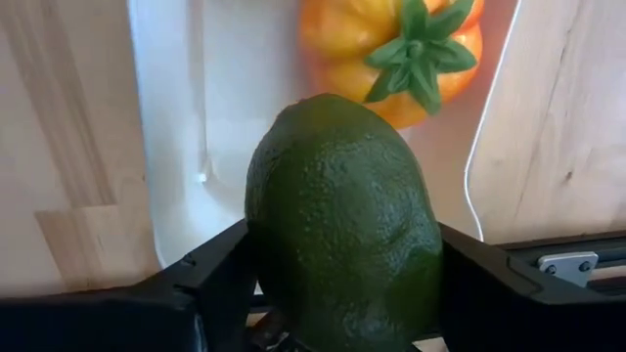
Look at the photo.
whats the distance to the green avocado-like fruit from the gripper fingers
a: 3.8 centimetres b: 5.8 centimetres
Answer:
a
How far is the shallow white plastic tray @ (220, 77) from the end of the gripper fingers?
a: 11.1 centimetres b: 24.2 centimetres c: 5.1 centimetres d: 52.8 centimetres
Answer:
a
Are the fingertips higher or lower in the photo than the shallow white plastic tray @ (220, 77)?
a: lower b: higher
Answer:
a
